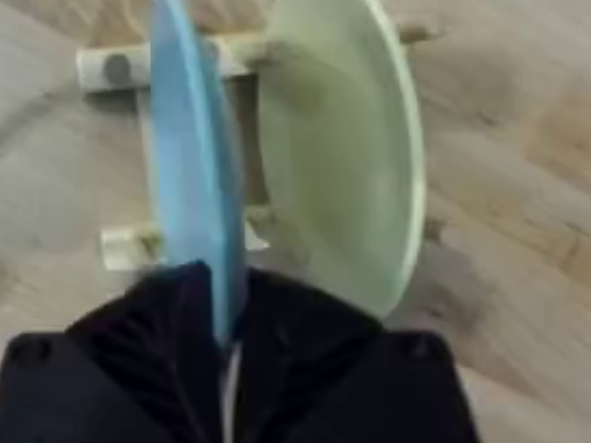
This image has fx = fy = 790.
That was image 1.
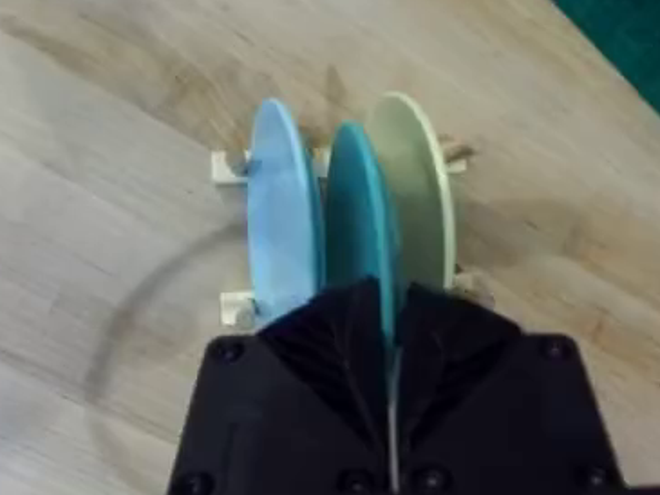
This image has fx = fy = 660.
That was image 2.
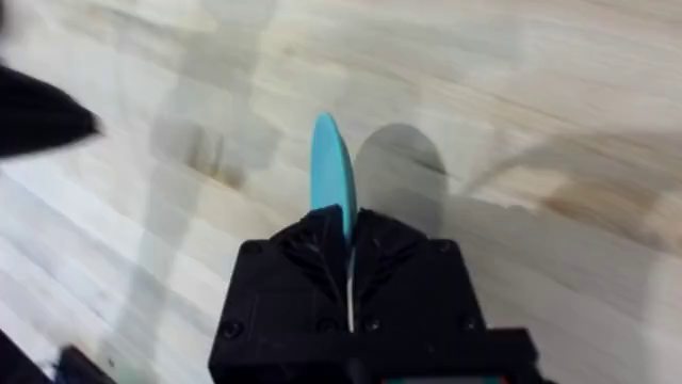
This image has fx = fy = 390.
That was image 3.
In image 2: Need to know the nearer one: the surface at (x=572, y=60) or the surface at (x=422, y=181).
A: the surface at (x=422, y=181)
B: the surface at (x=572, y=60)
A
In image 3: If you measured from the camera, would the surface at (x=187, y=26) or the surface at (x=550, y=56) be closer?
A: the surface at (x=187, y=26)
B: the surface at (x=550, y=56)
B
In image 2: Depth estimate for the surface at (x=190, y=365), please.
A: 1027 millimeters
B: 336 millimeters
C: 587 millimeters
B
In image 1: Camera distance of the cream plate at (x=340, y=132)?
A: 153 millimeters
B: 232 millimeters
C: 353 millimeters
B
